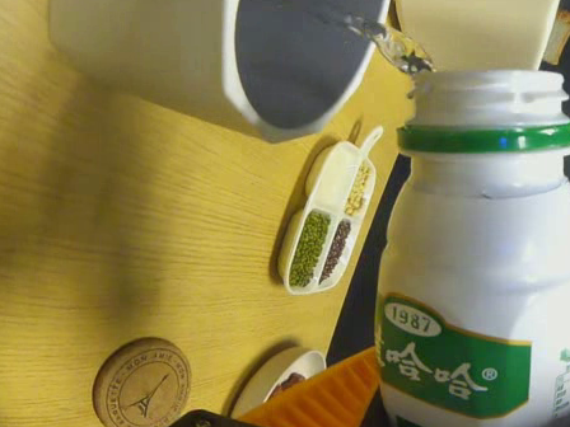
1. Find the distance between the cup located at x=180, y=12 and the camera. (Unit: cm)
around 11 cm
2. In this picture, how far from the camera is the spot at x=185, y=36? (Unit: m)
around 0.11 m
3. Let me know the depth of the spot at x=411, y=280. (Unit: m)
around 0.08 m
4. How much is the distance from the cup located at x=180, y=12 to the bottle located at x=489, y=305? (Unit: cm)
around 12 cm
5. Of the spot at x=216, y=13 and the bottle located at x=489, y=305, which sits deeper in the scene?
the spot at x=216, y=13
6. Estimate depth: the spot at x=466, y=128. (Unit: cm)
around 7 cm
